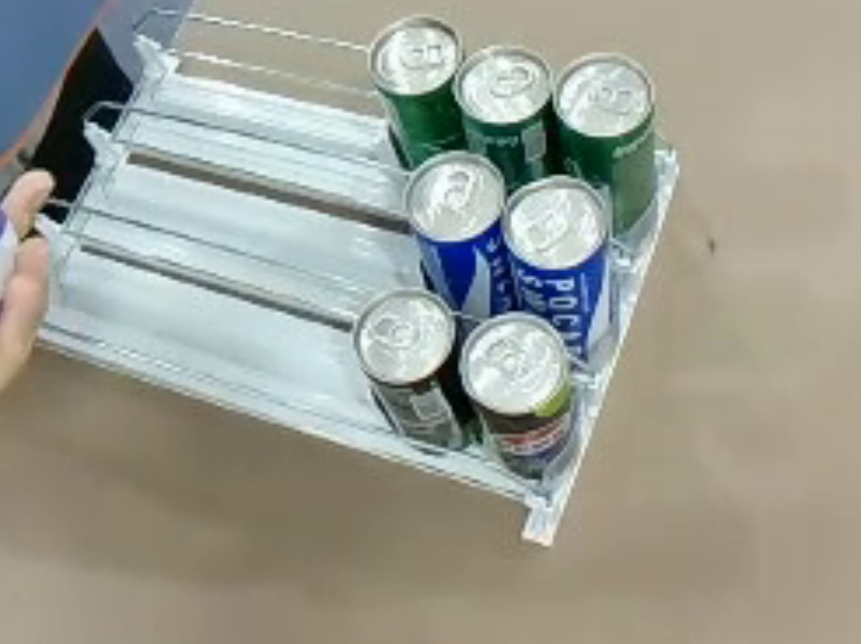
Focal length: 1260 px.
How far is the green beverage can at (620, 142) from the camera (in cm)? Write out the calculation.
True span ≈ 4.7 cm
Edges: (563, 145), (654, 141)
Apparent span = √((654 - 563)² + (145 - 141)²) = 91 px
Distance from the camera = focal length × true span / apparent span = 1260 × 4.7 / 91 = 65.1 cm
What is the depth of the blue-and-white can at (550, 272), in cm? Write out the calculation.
True span ≈ 4.7 cm
Edges: (515, 275), (609, 268)
Apparent span = √((609 - 515)² + (275 - 268)²) = 94 px
Distance from the camera = focal length × true span / apparent span = 1260 × 4.7 / 94 = 63.0 cm
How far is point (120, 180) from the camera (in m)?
0.836
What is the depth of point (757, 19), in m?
0.796
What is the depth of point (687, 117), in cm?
77.6
